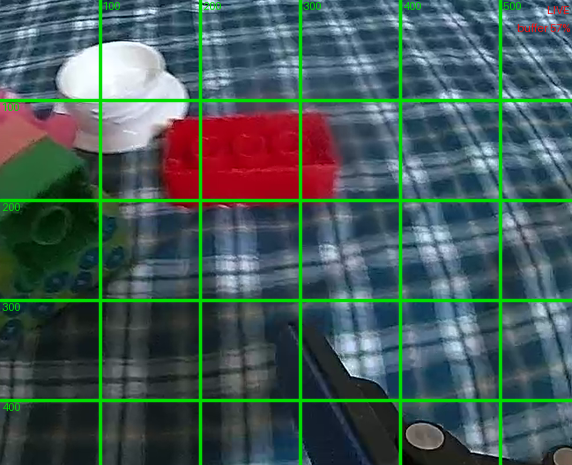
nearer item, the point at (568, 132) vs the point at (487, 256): point at (487, 256)
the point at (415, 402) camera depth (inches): 6.5
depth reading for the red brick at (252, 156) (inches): 7.9
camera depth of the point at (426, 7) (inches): 12.5
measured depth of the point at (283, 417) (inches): 6.3
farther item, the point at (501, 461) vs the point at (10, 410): point at (10, 410)
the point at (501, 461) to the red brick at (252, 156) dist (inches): 5.6
